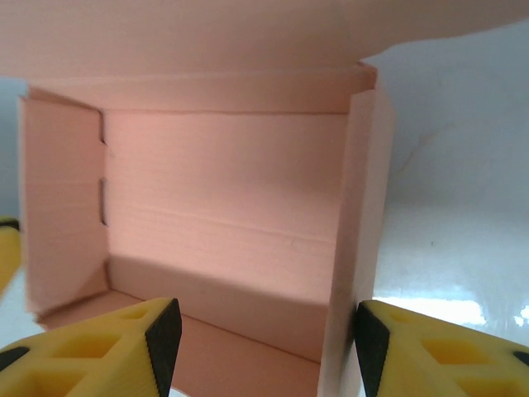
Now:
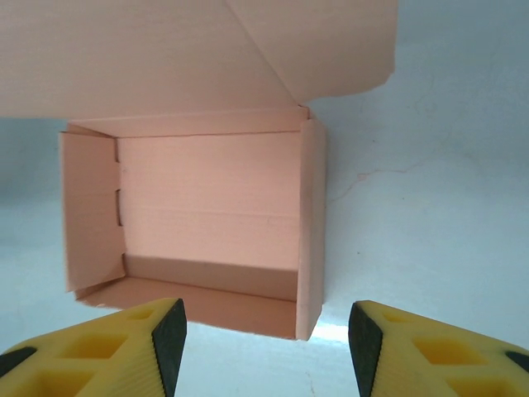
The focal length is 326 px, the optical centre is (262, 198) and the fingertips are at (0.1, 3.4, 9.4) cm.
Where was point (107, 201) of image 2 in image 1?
[86, 193]
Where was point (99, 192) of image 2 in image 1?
[76, 181]
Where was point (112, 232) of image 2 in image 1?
[92, 234]
